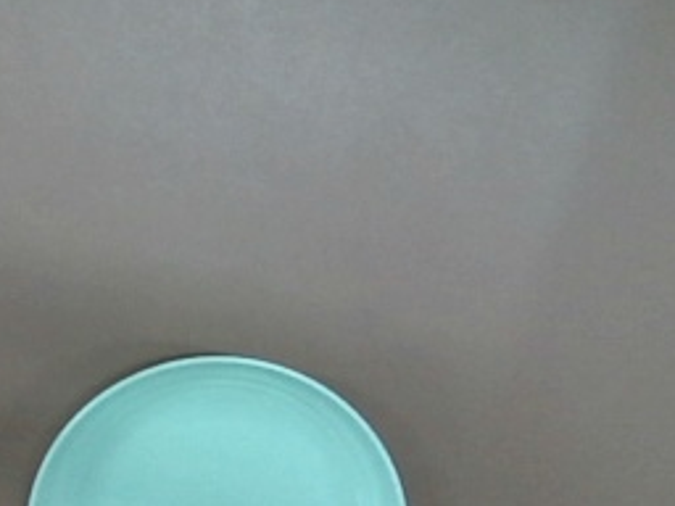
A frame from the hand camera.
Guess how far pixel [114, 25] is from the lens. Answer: 50.7 cm
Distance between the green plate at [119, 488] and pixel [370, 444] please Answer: 13.3 cm
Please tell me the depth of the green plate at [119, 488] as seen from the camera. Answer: 52.5 cm
